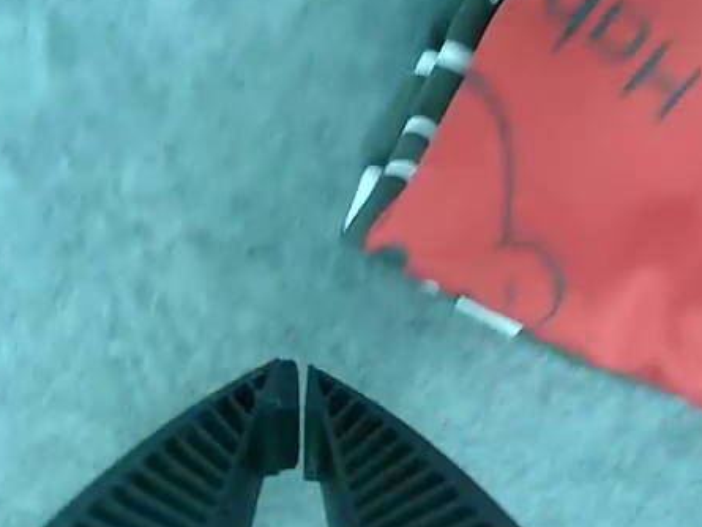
The black-and-white striped shirt at <436, 125> vs point <529, 428>, which is nearer the lens?
=> the black-and-white striped shirt at <436, 125>
How far away from the viewer does the red shirt at <647, 158> sit, in mm?
=> roughly 191 mm
At what distance from the camera does point <409, 382> appear, in mm?
=> roughly 253 mm
Judging from the image, how far is the black-and-white striped shirt at <436, 125> from the red shirt at <647, 158>, in mm?
=> roughly 57 mm
How distant is point <131, 87> from point <584, 341>, in mm?
=> roughly 154 mm
